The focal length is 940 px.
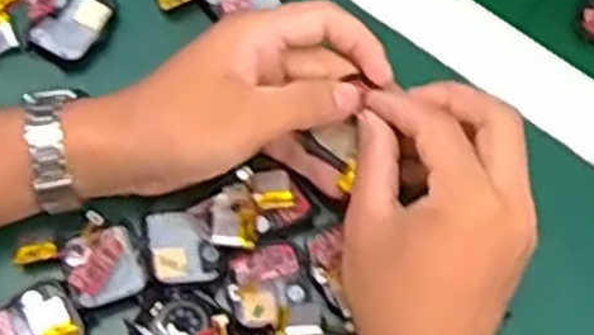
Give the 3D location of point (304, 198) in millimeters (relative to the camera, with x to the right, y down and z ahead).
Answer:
(4, 15, 460)

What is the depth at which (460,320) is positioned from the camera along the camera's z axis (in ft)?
1.24

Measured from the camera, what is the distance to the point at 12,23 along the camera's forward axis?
18.99 inches

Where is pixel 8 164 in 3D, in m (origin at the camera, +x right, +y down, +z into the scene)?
(-0.129, -0.001, 0.415)

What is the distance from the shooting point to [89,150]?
1.354 ft

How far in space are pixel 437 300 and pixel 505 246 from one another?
35 millimetres

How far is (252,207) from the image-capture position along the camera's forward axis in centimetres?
44.7

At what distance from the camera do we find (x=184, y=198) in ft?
1.49

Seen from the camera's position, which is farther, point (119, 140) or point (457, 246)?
point (119, 140)

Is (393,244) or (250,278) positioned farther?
(250,278)

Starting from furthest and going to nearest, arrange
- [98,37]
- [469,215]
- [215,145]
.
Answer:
[98,37], [215,145], [469,215]

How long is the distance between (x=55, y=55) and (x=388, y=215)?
7.88 inches

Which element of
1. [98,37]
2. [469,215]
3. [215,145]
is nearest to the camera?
[469,215]

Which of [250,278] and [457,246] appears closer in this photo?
[457,246]

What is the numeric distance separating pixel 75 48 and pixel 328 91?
14.3 centimetres

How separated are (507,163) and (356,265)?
0.08m

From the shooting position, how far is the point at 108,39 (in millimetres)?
484

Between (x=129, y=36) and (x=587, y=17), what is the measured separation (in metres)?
0.24

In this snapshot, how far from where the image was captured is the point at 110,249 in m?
0.45

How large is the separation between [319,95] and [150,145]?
80mm

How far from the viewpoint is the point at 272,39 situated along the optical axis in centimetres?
42.2

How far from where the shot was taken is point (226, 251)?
0.44 meters

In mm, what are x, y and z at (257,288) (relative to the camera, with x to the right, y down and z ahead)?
(-19, 57, 445)
